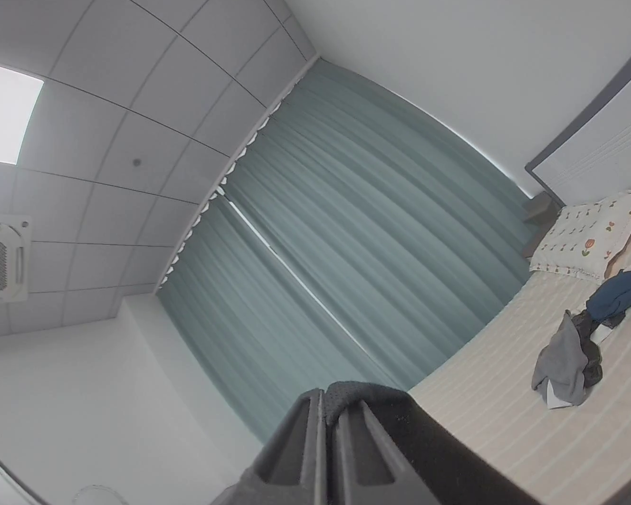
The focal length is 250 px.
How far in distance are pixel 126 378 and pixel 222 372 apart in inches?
42.76

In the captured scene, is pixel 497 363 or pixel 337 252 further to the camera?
pixel 337 252

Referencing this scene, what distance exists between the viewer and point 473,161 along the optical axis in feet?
5.169

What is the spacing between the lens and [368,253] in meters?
1.838

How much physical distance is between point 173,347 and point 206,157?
80.94 inches

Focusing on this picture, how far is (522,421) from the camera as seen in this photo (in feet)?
1.581

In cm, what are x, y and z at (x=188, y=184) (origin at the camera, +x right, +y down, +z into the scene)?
(-122.2, -66.1, 218.8)

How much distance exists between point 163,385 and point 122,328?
0.939 meters

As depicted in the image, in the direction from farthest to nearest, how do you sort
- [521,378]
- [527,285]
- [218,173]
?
[218,173], [527,285], [521,378]

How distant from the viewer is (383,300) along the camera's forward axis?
1.778 meters

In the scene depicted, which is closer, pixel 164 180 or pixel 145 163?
pixel 145 163

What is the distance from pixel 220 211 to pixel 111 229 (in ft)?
3.498

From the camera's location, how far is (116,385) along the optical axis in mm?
1919

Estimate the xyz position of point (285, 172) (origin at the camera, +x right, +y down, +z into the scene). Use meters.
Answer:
(-0.272, -0.717, 2.156)

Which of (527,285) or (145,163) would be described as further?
(145,163)

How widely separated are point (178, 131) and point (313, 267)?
1.578 metres

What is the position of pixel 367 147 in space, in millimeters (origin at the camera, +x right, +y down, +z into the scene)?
(416, -849, 1879)

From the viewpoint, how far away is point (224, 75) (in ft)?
5.400

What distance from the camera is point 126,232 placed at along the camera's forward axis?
1.978m

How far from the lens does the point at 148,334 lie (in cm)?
233.8

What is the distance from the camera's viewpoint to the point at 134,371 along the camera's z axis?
217.2cm

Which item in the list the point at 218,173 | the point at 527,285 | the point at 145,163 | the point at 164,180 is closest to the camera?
the point at 527,285

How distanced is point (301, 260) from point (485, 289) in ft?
4.714
